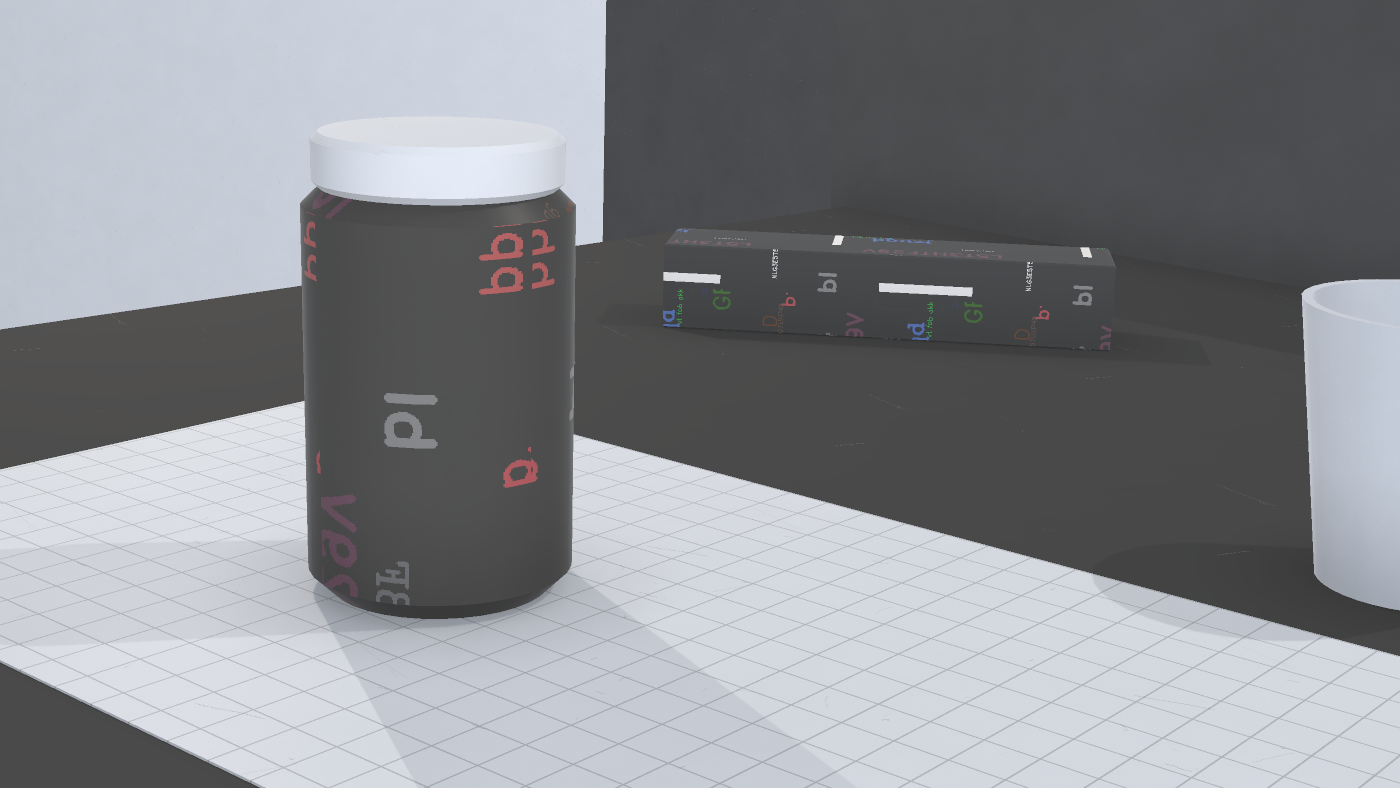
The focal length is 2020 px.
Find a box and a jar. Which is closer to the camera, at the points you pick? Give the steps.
Box: at (889, 288), depth ≈ 89.1 cm
Jar: at (438, 363), depth ≈ 52.6 cm
Depths: 52.6 < 89.1
Closer: jar
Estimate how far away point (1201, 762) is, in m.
0.474
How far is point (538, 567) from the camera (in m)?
0.556
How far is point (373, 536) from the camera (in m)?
0.541
